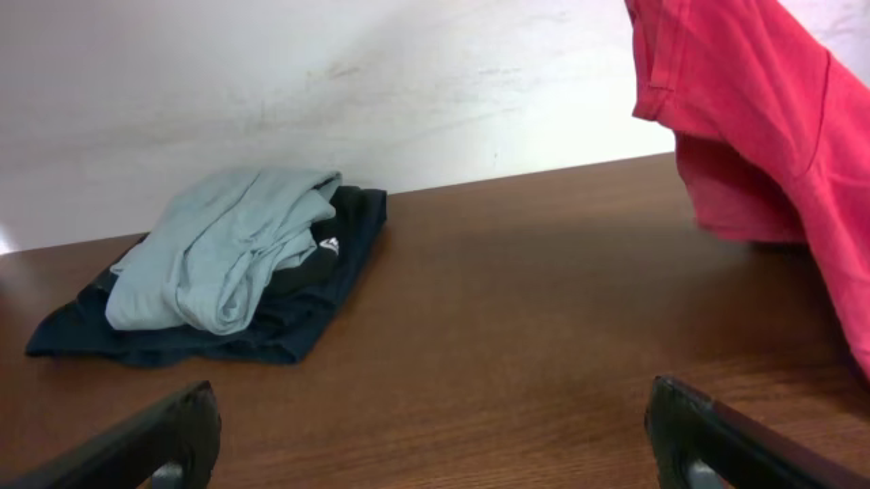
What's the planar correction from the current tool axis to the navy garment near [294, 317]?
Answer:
left 117 millimetres; down 143 millimetres
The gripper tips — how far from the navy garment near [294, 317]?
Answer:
296 millimetres
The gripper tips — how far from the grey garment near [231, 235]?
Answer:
347 millimetres
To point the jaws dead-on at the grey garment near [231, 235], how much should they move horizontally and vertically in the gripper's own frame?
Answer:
left 180 millimetres; down 92 millimetres
